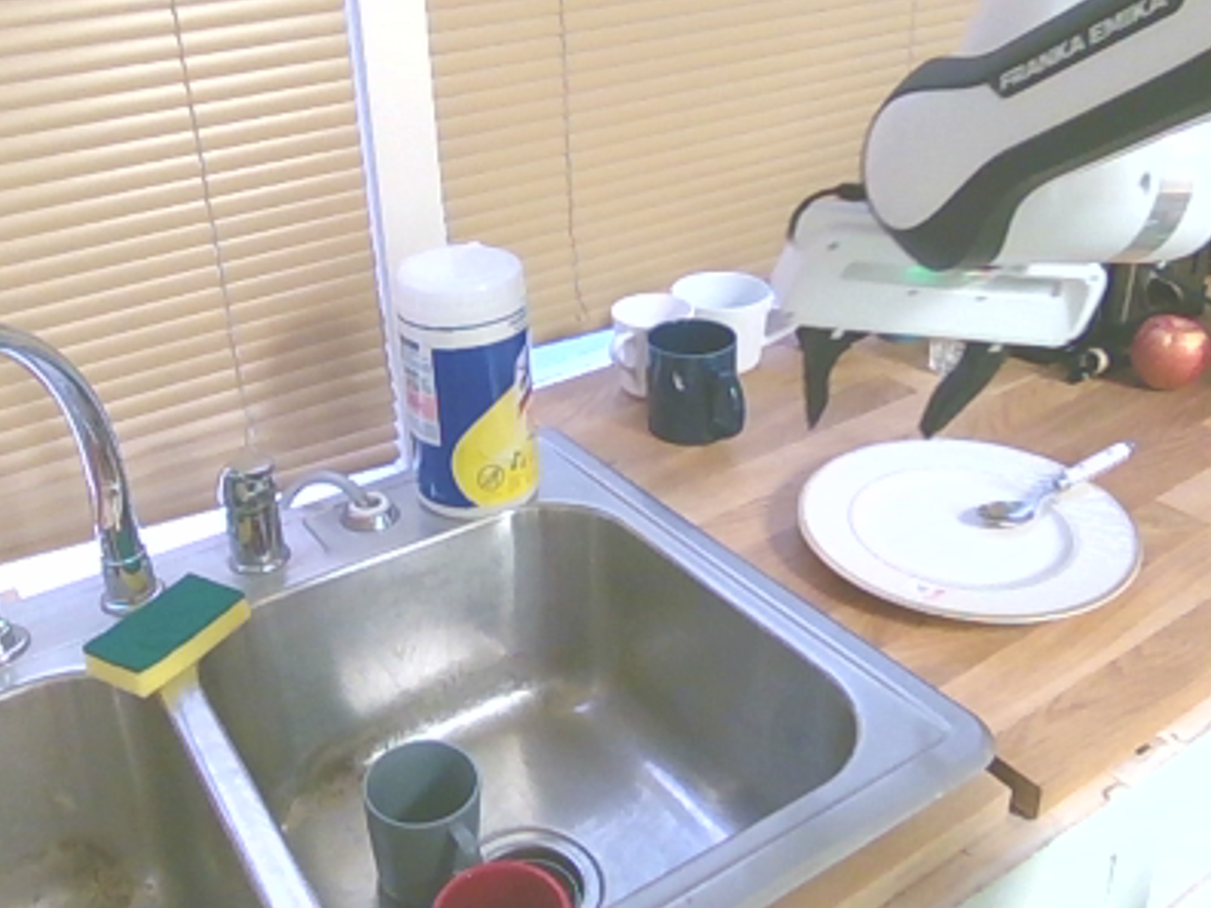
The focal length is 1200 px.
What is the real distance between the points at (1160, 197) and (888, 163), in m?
0.124
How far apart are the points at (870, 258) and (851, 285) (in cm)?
2.2
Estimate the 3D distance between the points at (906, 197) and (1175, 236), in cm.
13.6
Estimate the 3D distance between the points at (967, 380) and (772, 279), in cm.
15.7
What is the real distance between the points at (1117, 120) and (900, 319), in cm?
29.6
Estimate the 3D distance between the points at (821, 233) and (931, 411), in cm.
19.7
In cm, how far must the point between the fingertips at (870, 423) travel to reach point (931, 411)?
4.3
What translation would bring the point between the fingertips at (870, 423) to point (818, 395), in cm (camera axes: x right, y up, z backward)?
-4.4, 2.1, 3.3
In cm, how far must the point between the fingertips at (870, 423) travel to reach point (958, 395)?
6.3
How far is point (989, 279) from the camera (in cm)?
73.7
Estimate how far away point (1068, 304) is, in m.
0.746
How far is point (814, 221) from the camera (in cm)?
72.1
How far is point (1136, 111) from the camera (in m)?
0.459
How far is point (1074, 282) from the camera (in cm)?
73.3
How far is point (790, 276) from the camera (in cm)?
73.2
